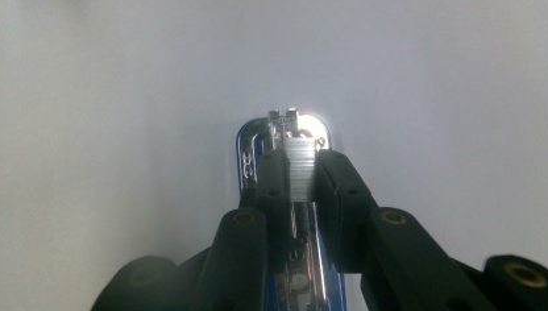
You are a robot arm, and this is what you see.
### What's the camera depth reading for the spot at (x=411, y=81)? [m] Just the number.
0.181

### What's the depth to the spot at (x=372, y=243)? [m] Just the number.
0.067

### how far is it the spot at (x=249, y=129) to the spot at (x=372, y=243)
[m] Just the number.
0.115

### Please verify whether the lens is less than 0.26 meters from the spot at (x=145, y=195). Answer yes or no.
yes

### I'm wondering how far the spot at (x=411, y=81) is from the spot at (x=227, y=124). [m] Just the number.
0.120

